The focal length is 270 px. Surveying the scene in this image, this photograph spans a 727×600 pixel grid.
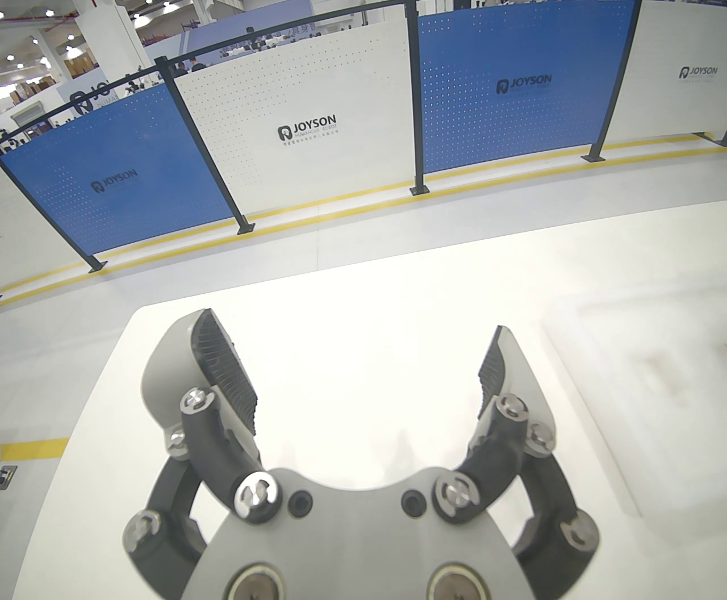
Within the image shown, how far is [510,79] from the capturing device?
161.2 cm

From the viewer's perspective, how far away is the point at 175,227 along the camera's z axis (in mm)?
2035

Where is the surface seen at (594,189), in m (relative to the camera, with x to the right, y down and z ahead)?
(1.558, -0.759, 1.671)

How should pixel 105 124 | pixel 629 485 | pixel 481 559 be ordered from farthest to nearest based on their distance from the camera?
pixel 105 124 > pixel 629 485 > pixel 481 559

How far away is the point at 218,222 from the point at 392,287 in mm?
2139

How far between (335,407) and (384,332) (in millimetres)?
105

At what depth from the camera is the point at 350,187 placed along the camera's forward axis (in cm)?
200.1

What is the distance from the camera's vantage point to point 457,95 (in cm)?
167.6

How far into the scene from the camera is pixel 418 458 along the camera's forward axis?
23.9 cm

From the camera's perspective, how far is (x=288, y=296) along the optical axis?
15.55 inches

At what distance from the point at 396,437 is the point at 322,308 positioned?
187 mm

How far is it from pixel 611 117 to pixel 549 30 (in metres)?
0.82

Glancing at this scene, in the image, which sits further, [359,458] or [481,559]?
[359,458]

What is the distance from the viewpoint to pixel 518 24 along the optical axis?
1.41 m

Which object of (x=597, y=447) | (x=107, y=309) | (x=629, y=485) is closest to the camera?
(x=629, y=485)

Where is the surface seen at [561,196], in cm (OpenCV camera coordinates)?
(132.2, -70.5, 167.8)

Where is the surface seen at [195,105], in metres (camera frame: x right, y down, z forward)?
(-0.932, -1.173, 1.519)

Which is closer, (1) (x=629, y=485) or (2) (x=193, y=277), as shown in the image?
(1) (x=629, y=485)

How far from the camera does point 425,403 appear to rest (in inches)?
10.62

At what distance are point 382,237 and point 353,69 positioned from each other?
38.29 inches

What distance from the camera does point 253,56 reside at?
139.3cm

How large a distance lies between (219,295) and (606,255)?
0.56 meters

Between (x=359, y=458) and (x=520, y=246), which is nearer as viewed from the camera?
(x=359, y=458)
